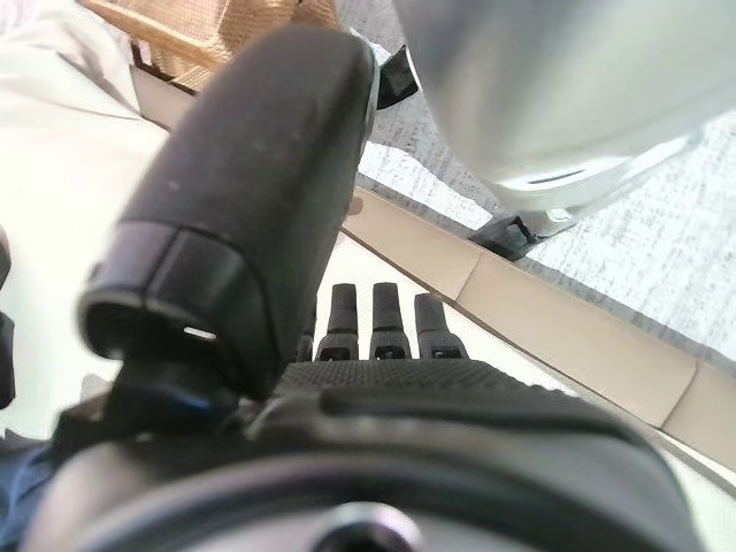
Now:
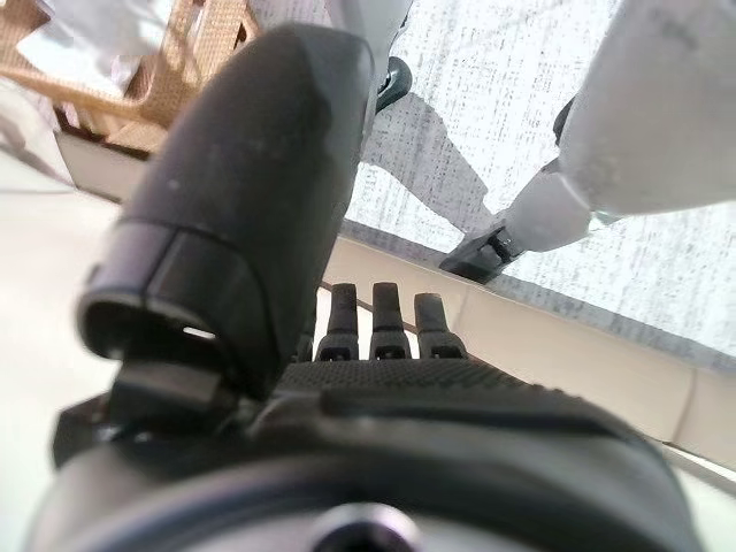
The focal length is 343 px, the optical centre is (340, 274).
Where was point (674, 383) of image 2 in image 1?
[678, 377]
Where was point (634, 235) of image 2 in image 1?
[671, 235]
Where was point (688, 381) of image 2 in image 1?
[693, 377]
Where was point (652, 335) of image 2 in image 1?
[673, 338]
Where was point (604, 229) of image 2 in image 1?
[640, 225]
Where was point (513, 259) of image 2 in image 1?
[539, 240]
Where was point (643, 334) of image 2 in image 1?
[663, 335]
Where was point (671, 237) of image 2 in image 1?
[710, 243]
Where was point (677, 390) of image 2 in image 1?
[681, 385]
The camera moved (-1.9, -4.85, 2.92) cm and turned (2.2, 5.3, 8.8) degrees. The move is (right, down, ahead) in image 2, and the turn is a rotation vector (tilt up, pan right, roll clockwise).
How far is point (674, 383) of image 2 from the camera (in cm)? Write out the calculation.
In image 1: (678, 377)
Lens distortion: small
Corrected for the turn = (678, 377) rotated by (-2.2, -5.3, -8.8) degrees = (635, 335)
Shift in y = 335 - 383 = -48 px
Pixels from centre = 335 - 274 = 61 px
Depth = (focal length · move down - pixels from centre · move ahead) / shift = (343 · (-4.85) - 61 · 2.92) / (-48) = (-1663.55 - 178.12) / (-48) = -1841.67 / (-48) = 38.4 cm
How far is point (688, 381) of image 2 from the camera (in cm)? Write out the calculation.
In image 1: (693, 377)
Lens distortion: small
Corrected for the turn = (693, 377) rotated by (-2.2, -5.3, -8.8) degrees = (647, 333)
Shift in y = 333 - 381 = -48 px
Pixels from centre = 333 - 274 = 59 px
Depth = (focal length · move down - pixels from centre · move ahead) / shift = (343 · (-4.85) - 59 · 2.92) / (-48) = (-1663.55 - 172.28) / (-48) = -1835.83 / (-48) = 38.2 cm
